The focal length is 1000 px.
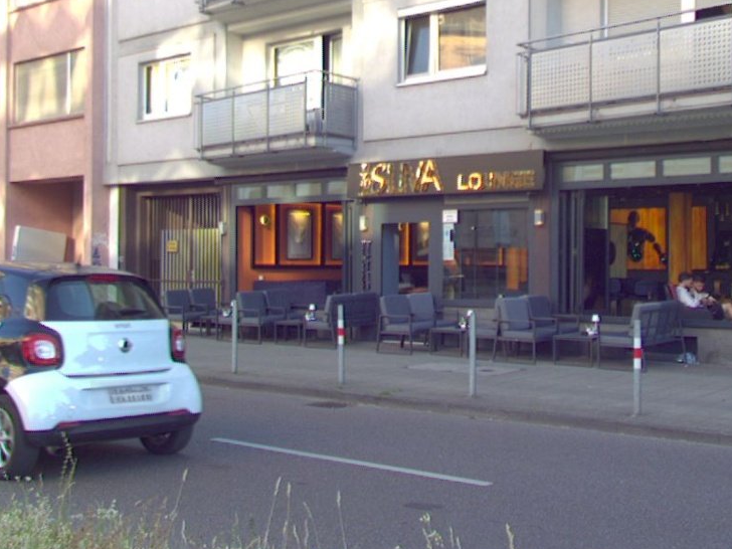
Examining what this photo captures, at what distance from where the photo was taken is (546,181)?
15.7 meters

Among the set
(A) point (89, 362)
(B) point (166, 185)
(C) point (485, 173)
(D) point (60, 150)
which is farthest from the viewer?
(D) point (60, 150)

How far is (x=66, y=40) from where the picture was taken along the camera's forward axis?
2358 centimetres

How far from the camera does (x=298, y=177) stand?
1920 cm

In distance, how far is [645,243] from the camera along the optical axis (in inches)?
839

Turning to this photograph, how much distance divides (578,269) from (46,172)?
1418cm

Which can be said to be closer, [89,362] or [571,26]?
[89,362]

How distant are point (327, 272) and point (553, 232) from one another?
7.99 m

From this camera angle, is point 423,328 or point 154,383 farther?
point 423,328

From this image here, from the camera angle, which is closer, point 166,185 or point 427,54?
point 427,54

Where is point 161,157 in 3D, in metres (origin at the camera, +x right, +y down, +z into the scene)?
(-4.43, -2.47, 21.64)

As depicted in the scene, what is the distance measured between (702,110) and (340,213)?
36.1 ft

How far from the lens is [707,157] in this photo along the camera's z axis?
14139 mm

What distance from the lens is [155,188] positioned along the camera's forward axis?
2242cm

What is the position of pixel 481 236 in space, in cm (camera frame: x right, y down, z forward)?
(190, -61, 1653)

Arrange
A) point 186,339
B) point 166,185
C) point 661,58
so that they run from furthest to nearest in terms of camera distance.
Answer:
point 166,185
point 661,58
point 186,339

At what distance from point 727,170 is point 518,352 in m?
4.29

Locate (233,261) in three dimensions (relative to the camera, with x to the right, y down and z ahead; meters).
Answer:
(-2.72, -0.25, 20.58)

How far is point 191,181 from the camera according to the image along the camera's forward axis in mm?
21047

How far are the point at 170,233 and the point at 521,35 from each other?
1093 centimetres

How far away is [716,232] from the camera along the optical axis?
20.4m

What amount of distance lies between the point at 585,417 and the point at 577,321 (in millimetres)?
5423

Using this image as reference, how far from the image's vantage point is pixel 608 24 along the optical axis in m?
15.4
